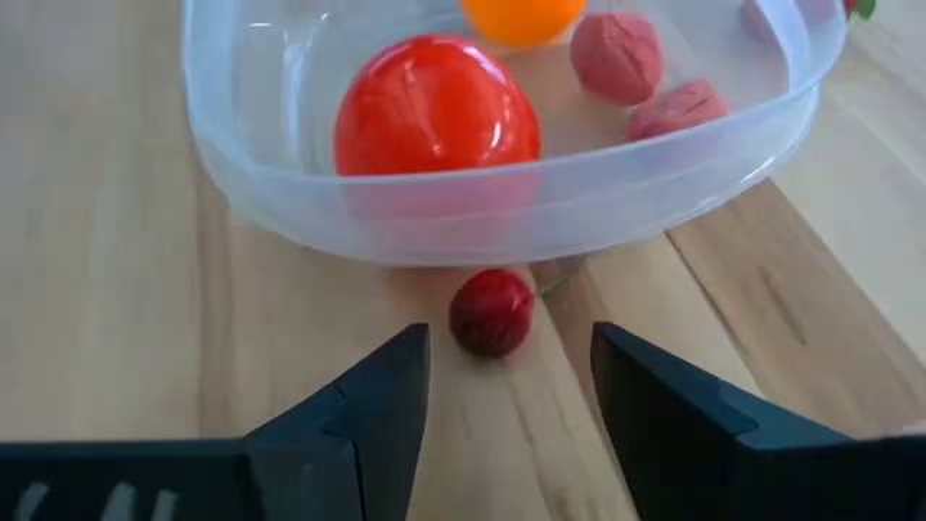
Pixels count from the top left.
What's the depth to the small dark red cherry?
roughly 0.125 meters
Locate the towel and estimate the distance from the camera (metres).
no towel visible
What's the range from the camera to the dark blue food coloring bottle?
not found
